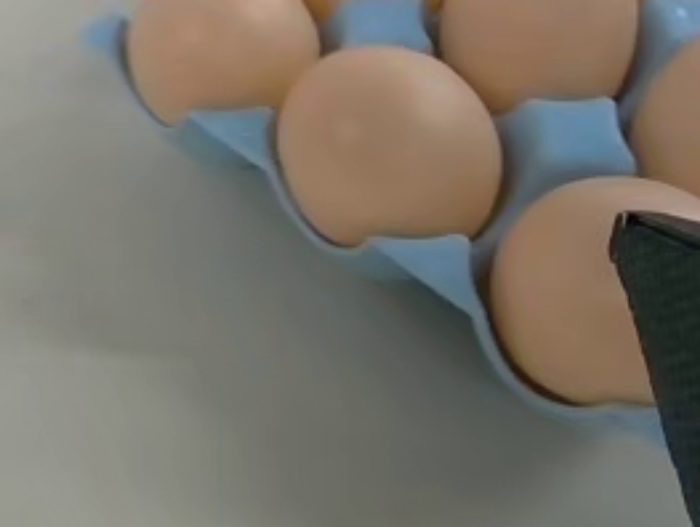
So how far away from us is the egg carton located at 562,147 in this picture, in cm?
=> 19.5 cm.
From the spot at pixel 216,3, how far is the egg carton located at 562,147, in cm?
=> 7.0 cm.
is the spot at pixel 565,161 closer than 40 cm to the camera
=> Yes.
